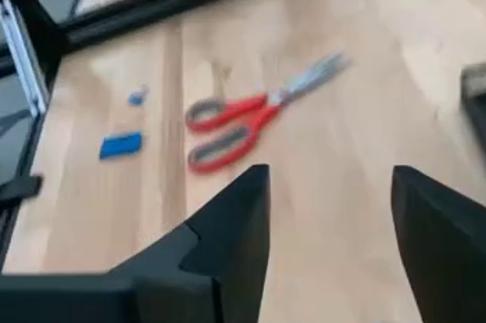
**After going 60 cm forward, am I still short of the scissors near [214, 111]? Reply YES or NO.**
NO

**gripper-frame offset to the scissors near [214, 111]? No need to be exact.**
Left by 9 cm, down by 11 cm, forward by 34 cm

